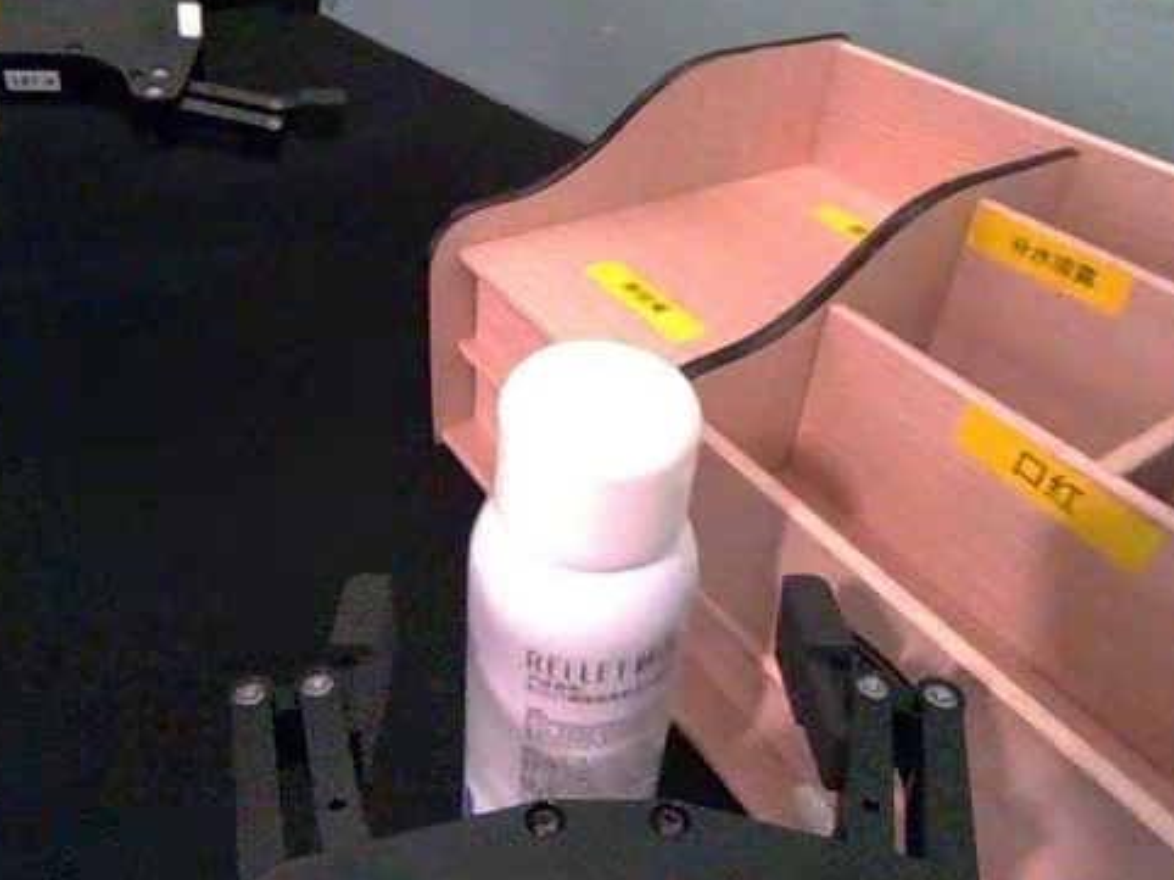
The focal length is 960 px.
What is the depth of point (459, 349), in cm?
34.9
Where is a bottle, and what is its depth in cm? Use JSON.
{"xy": [583, 574], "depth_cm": 16.3}
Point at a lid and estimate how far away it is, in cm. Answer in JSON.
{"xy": [600, 420], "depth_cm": 15.6}
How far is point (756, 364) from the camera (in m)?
0.265
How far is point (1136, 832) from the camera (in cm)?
16.2
